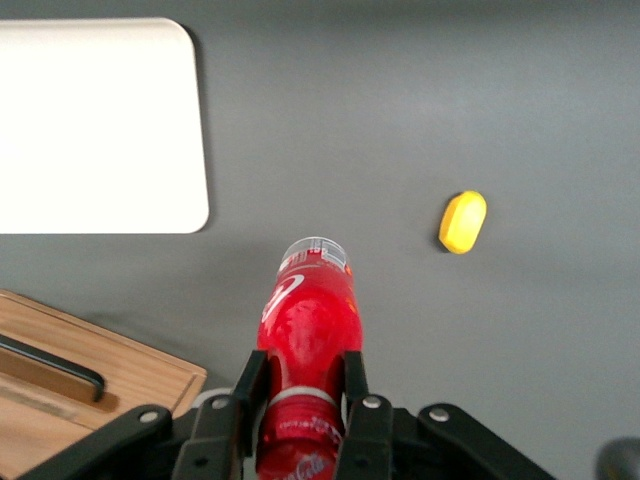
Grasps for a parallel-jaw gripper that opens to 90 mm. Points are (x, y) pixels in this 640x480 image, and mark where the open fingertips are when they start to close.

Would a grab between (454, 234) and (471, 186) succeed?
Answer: No

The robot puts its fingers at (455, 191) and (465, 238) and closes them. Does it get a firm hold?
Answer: No

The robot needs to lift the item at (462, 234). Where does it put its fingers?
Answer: [[428, 221], [490, 216]]

